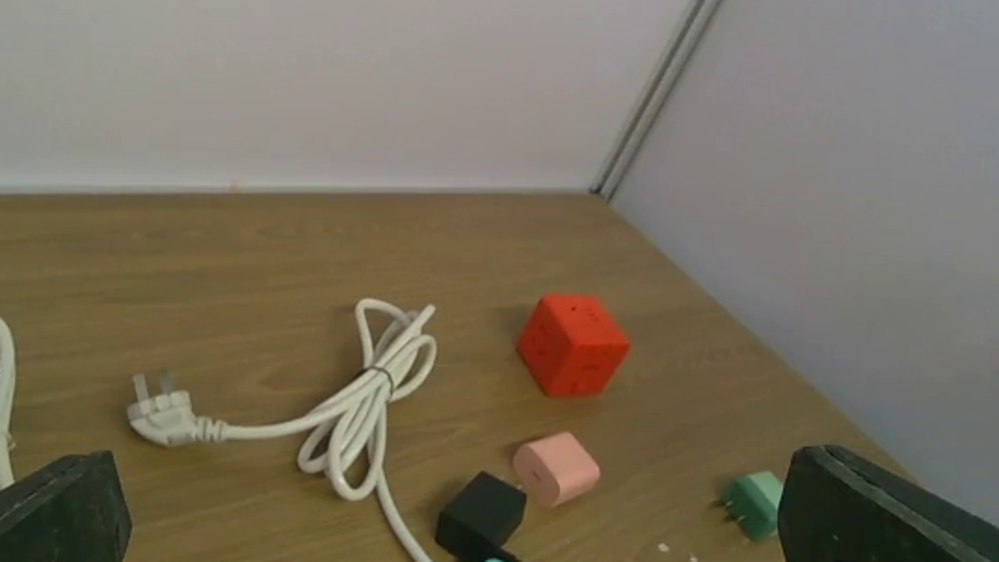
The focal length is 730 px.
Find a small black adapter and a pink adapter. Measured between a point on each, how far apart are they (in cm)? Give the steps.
Small black adapter: pixel (475, 523), depth ≈ 42.0 cm
Pink adapter: pixel (557, 471), depth ≈ 48.3 cm
Difference in the image plane ≈ 5.8 cm
Depth difference = 48.3 − 42.0 = 6.3 cm
Total distance = √(difference in the image plane² + depth difference²) = √(5.8² + 6.3²) = 8.6 cm
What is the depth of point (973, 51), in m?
0.676
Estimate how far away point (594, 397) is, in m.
0.608
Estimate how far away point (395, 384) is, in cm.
49.0
